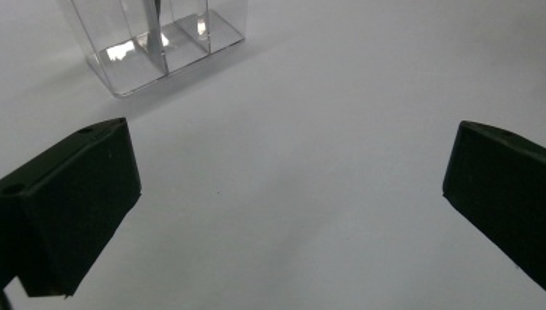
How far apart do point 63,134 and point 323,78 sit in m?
0.203

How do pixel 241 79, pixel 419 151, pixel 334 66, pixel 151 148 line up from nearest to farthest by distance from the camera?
pixel 151 148 → pixel 419 151 → pixel 241 79 → pixel 334 66

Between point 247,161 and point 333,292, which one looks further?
point 247,161

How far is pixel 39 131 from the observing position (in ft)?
0.689

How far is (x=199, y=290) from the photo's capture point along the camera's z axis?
0.166m

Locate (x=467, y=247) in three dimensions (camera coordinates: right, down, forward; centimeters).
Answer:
(12.5, 6.0, 19.8)

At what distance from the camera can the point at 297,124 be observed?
0.240 m

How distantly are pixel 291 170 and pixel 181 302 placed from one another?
0.346 ft

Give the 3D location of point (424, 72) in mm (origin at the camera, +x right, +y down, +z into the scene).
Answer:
(143, -77, 292)

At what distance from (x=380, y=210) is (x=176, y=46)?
18.9cm

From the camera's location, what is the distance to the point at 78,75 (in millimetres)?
242

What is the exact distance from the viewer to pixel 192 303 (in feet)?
0.533

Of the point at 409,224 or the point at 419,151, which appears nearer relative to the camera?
the point at 409,224

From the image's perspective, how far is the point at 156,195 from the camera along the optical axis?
19.4cm

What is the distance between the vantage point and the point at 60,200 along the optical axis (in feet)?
0.199

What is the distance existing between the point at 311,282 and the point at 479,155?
0.126 m

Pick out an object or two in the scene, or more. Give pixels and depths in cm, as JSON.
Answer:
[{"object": "organiser", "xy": [158, 36], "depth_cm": 21.9}]

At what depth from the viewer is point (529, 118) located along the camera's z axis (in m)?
0.272
